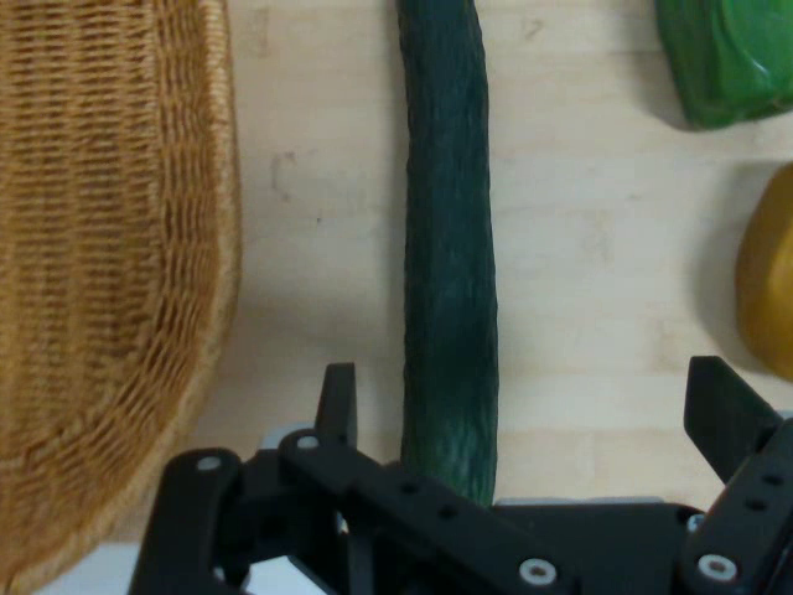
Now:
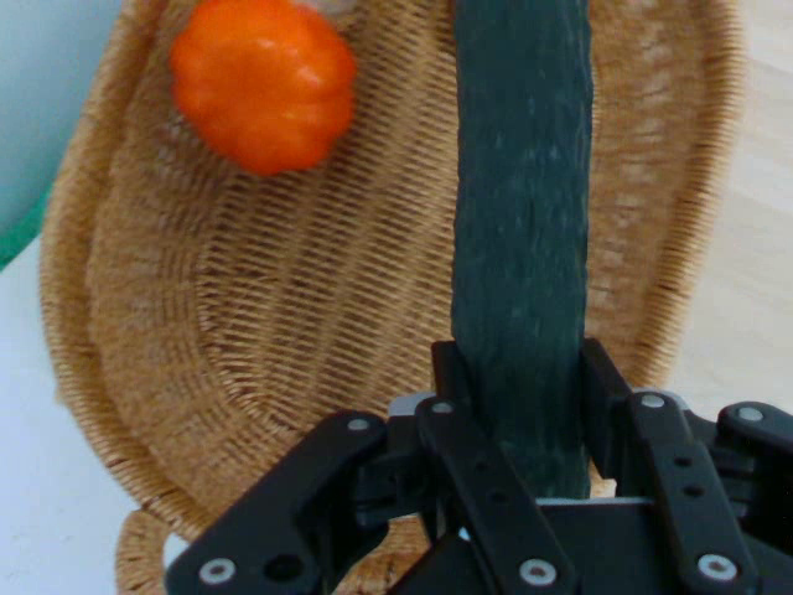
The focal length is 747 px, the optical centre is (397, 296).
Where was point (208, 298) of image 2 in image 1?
out of view
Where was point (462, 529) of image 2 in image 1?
on the gripper
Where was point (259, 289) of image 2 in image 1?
out of view
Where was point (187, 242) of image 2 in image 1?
out of view
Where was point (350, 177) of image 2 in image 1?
out of view
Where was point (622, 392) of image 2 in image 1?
on the gripper
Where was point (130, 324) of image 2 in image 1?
out of view
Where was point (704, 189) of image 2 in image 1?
out of view
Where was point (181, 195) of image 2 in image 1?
out of view
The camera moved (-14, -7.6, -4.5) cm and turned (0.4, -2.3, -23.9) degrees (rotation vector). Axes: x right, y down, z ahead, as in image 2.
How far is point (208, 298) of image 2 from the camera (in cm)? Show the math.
In image 1: out of view, so can't triangulate
Depth: about 37.9 cm
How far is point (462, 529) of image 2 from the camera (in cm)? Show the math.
In image 1: it moves with the camera, so can't triangulate
Depth: about 11.0 cm
